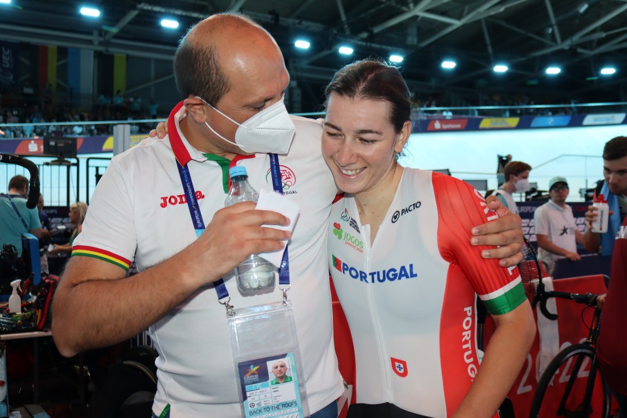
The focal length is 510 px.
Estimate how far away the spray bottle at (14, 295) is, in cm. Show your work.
Edge pixels: (15, 280), (15, 313)
Real size ≈ 26.2 cm
Size in pixels = 313 - 280 = 33 px
Depth = focal length * real size / size in pixels = 510 * 26.2 / 33 = 404.9 cm
